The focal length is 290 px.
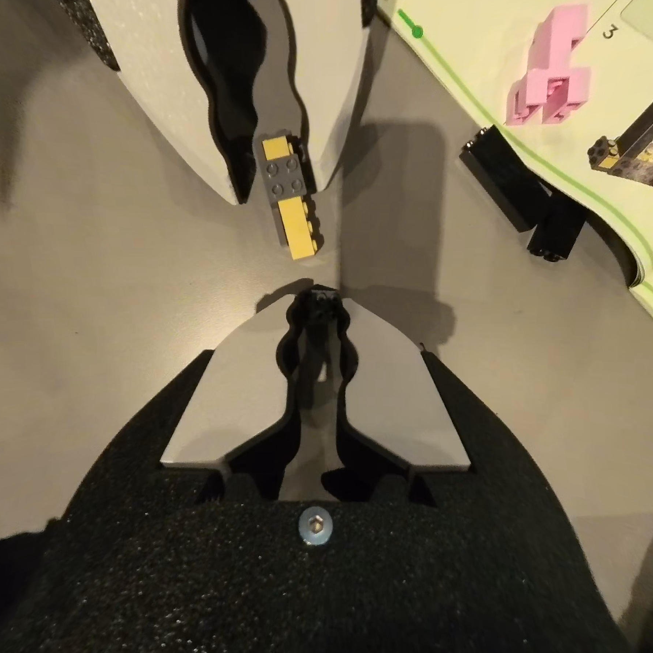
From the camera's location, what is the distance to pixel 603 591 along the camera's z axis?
0.610ft

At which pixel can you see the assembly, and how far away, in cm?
(283,177), 11.7 cm

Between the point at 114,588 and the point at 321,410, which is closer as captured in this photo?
the point at 114,588

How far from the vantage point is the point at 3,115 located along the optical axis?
0.124m

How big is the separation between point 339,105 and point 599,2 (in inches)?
5.43

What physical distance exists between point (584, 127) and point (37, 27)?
24.4 centimetres

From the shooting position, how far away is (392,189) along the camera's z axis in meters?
0.141

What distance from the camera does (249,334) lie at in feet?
0.328

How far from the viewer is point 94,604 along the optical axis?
0.041 m

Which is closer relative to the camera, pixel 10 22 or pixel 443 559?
pixel 443 559

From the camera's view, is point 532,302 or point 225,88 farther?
point 532,302

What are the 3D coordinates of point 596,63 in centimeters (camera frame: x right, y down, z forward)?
(12.2, -11.9, 13.4)

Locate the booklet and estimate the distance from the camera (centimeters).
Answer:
(537,86), 12.2 centimeters

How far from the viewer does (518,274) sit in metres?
0.152

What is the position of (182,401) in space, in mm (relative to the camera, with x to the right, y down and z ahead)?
(-38, 19, 76)

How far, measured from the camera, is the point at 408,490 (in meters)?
0.062

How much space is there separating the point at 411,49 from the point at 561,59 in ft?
0.200

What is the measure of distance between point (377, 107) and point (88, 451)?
0.733 feet

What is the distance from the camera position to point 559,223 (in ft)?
0.463
